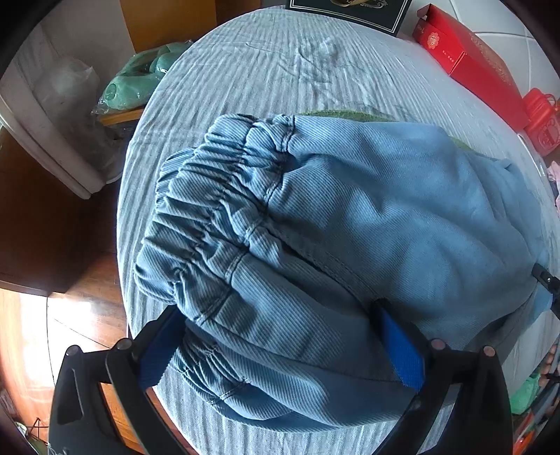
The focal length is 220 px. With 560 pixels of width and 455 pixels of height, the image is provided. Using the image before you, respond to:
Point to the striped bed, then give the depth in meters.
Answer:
(280, 63), 0.189 meters

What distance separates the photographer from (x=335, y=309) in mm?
90

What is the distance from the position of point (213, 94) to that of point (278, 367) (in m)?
0.216

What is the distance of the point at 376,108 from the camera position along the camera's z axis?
0.179m

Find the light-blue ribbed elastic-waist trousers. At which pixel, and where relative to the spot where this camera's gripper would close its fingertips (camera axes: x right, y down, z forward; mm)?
(349, 217), offset (37, -44, -24)

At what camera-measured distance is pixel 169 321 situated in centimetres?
8.0

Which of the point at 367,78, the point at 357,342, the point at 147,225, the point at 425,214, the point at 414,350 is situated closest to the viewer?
the point at 414,350

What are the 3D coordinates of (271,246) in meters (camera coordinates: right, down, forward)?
(-0.003, 0.004, 0.090)

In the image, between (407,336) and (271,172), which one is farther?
(271,172)

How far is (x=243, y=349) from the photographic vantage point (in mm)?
76

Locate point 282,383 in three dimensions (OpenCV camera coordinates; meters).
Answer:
(0.001, 0.060, 0.072)

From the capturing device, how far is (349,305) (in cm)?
9.5

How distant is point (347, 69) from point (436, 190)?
0.199m

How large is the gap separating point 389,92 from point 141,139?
27.3cm

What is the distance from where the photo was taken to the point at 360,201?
10.6 centimetres

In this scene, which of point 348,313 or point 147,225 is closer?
point 348,313

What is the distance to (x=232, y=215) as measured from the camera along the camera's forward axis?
3.67 inches

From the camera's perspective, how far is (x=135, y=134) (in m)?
0.148

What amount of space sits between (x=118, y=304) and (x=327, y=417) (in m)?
1.133
